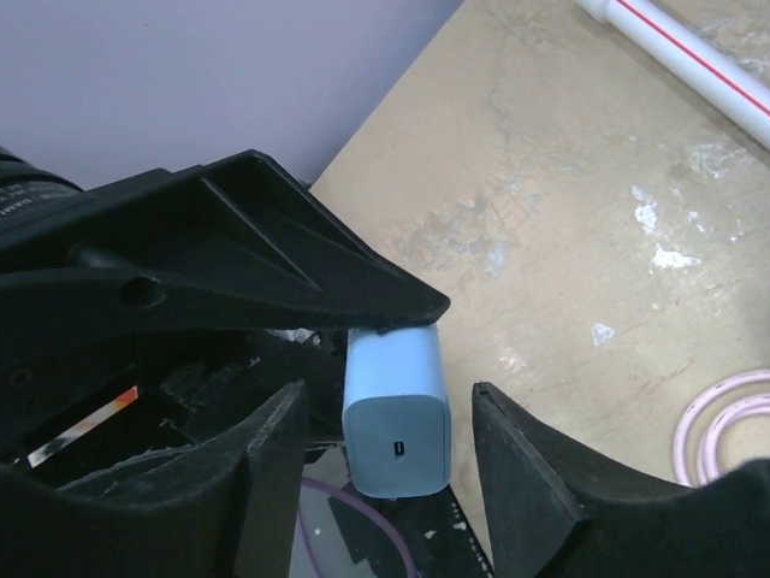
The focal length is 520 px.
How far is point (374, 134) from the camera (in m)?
0.556
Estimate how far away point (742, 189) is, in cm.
34.0
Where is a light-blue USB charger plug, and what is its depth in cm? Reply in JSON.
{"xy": [397, 416], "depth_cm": 13.2}
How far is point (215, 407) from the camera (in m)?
0.169
